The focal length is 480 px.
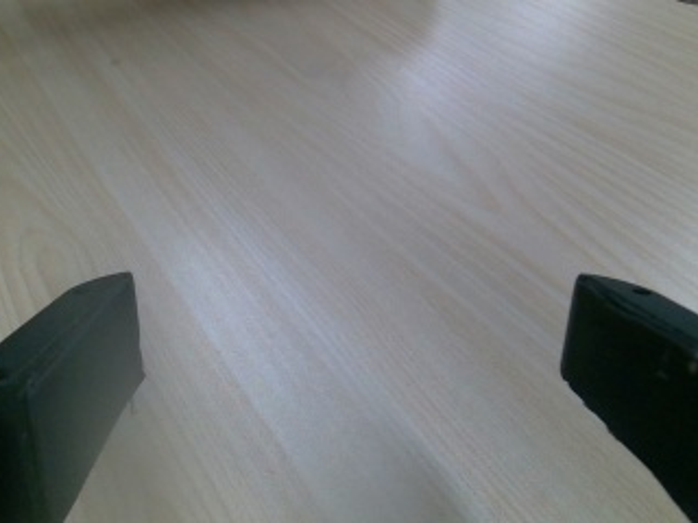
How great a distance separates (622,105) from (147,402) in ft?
0.905

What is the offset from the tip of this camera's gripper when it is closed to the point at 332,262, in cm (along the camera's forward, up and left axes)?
(8.1, 0.6, 0.6)

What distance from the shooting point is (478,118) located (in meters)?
0.253

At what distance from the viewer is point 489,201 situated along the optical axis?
0.219 meters

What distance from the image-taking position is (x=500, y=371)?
0.174 metres

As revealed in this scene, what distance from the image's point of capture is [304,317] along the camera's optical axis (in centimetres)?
17.8

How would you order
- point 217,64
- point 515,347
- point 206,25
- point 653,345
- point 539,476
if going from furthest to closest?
point 206,25, point 217,64, point 515,347, point 539,476, point 653,345

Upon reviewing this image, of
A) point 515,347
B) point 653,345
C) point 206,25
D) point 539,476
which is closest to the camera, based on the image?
point 653,345

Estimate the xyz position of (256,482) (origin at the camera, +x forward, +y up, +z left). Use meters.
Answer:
(0.145, -0.069, 0.029)

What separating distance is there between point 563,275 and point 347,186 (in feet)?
0.320

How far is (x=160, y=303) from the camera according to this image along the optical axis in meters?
0.176

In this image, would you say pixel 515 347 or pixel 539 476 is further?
pixel 515 347

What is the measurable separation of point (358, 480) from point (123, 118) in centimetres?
20.1

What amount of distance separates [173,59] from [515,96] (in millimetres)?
192

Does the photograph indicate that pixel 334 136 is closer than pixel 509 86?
Yes

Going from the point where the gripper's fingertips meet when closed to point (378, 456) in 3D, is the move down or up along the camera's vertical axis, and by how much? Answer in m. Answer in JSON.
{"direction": "down", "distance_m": 0.056}

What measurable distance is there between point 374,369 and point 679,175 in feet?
0.596

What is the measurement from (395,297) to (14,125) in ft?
0.673

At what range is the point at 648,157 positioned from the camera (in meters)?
0.244

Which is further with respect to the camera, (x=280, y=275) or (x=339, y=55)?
(x=339, y=55)

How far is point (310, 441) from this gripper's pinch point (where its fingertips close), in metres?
0.067

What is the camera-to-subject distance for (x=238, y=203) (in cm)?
20.6

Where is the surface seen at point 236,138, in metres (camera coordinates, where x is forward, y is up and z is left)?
(0.229, 0.061, 0.055)

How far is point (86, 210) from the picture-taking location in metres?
0.196

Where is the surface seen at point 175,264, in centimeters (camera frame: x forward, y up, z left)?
(18.6, -0.1, 7.0)

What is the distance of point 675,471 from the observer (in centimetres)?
7.7

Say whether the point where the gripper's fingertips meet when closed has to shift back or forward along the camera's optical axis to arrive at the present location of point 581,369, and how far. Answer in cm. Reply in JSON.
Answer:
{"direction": "back", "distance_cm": 1.8}
